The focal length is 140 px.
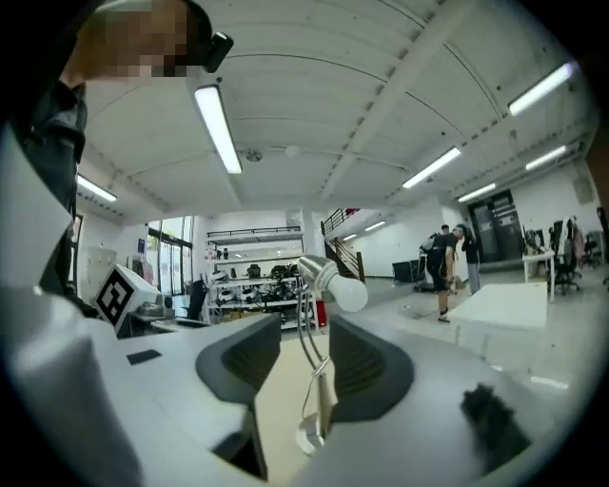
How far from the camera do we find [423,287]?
3377 millimetres

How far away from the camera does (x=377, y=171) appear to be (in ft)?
8.445

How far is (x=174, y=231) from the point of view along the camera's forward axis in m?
5.494

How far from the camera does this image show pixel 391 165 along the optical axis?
2.339 m

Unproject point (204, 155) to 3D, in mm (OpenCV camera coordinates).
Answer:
(-1529, -1323, 1647)

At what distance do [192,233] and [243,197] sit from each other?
648.3cm

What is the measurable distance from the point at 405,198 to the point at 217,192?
16.262 ft

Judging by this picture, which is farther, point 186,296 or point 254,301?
point 186,296

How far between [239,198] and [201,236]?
22.427 ft

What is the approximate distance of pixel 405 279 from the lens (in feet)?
13.028

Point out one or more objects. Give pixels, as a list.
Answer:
- lamp [324, 277]

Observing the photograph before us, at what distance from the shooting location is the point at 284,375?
466 mm

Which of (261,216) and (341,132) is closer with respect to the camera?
(341,132)

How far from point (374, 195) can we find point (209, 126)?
3824 millimetres

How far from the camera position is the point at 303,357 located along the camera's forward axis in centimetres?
59.6

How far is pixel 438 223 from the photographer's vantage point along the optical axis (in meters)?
3.299

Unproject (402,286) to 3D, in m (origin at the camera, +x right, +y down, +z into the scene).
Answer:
(2.756, 1.216, 3.606)

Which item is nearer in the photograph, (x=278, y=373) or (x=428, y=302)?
(x=278, y=373)
